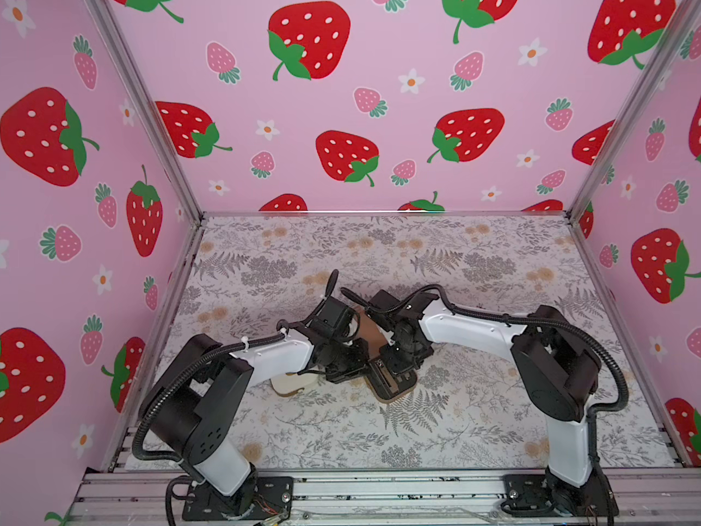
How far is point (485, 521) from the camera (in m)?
0.731
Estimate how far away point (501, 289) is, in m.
1.057
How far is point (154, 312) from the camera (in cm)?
104.2
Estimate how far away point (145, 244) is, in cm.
99.8
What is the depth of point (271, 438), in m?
0.827
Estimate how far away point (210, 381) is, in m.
0.512
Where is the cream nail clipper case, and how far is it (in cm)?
(287, 384), 87.4 cm
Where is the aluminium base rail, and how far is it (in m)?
(106, 502), 0.761 m
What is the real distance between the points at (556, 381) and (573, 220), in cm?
91.0
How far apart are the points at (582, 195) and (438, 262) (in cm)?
49.8
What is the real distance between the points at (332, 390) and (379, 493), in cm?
22.2
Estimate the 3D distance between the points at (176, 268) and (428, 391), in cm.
78.9
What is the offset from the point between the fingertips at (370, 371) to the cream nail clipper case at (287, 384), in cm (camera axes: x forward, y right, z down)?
-2.4, -18.5, 2.0
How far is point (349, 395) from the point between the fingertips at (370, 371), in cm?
7.0
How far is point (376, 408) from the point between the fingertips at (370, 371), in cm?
7.8
